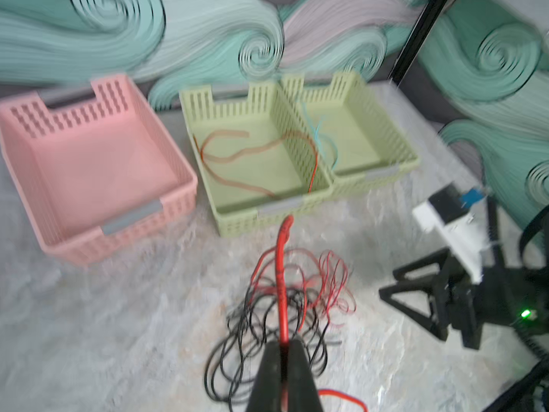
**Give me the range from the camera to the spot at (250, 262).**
44.9 cm.

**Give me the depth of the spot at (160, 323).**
38.4 cm.

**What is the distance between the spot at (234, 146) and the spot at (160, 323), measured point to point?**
34.7 cm.

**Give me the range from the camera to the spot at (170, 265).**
42.7 cm.

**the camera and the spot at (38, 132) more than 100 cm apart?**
No.

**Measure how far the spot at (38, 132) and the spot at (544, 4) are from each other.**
93.6 cm.

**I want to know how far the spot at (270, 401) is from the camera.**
6.7 cm.

